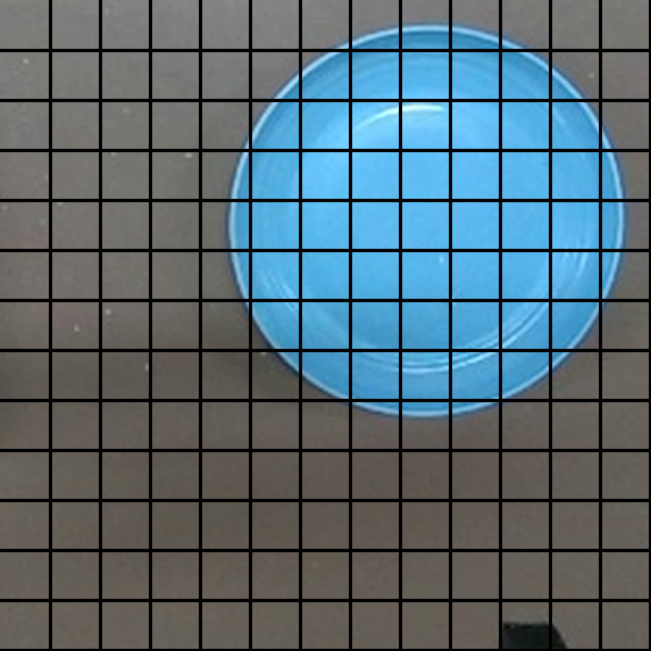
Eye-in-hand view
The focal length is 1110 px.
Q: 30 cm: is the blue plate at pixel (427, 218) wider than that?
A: No.
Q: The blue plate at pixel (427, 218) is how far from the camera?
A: ~57.5 cm.
